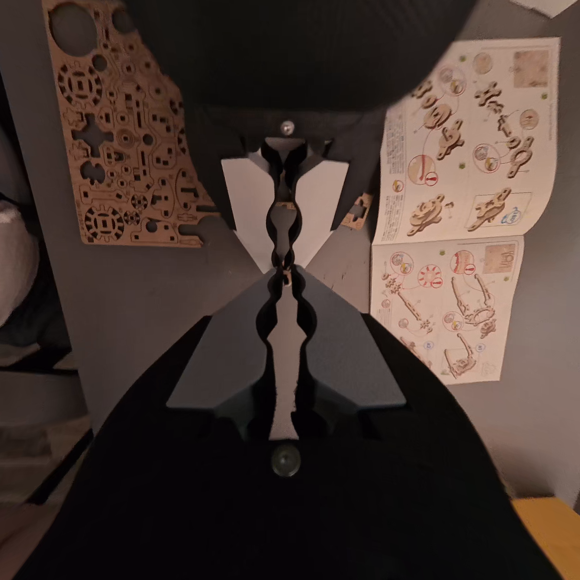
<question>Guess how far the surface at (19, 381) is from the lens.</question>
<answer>It's 35.5 centimetres away.</answer>
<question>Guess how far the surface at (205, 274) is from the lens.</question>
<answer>It's 22.2 centimetres away.</answer>
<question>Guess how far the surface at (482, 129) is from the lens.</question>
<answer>It's 19.0 centimetres away.</answer>
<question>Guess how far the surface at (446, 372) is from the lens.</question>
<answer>It's 25.8 centimetres away.</answer>
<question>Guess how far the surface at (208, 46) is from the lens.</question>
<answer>It's 3.4 centimetres away.</answer>
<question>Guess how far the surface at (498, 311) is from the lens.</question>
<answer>It's 24.3 centimetres away.</answer>
